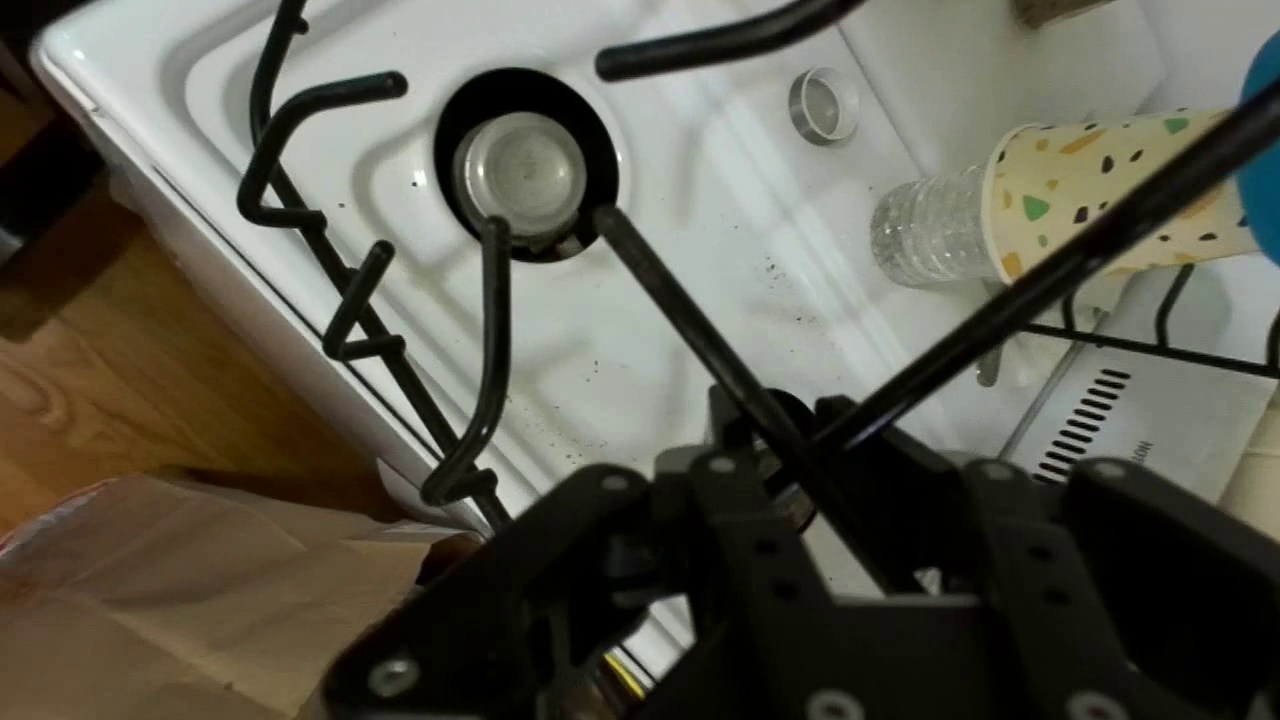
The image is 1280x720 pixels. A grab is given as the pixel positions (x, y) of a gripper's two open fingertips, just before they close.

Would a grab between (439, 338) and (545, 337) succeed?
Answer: Yes

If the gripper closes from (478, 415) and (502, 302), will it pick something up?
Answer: No

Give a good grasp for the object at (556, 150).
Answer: [[435, 313], [547, 320]]

